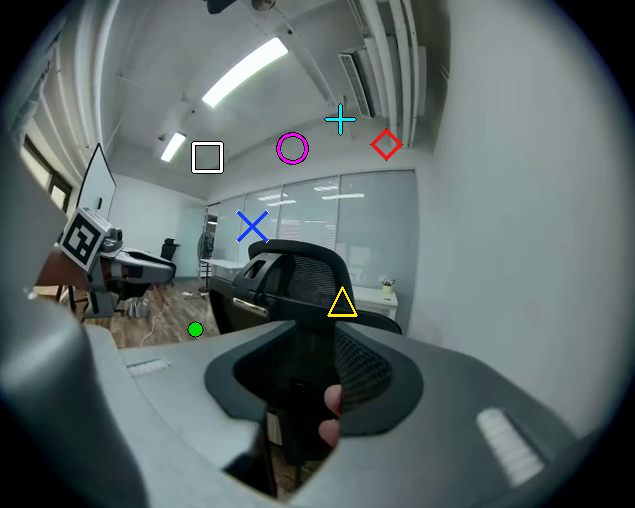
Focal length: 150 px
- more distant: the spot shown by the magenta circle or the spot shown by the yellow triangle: the spot shown by the magenta circle
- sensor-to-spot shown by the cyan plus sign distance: 2.12 m
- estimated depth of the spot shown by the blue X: 2.87 m
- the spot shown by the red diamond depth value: 1.79 m
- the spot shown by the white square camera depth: 3.01 m
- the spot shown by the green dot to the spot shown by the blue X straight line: 2.05 m
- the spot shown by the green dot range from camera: 1.50 m
